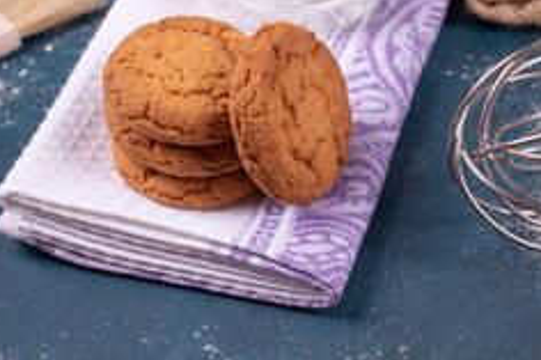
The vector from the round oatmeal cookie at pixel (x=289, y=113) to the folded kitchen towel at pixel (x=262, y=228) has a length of 0.042 meters.
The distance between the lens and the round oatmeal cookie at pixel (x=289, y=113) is 0.716 meters.
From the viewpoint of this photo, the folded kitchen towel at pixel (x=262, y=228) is 0.724 meters away.
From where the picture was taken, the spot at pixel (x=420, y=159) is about 0.772 meters away.
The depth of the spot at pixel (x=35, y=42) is 0.827 meters.
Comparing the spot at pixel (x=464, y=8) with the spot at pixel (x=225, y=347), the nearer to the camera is the spot at pixel (x=225, y=347).
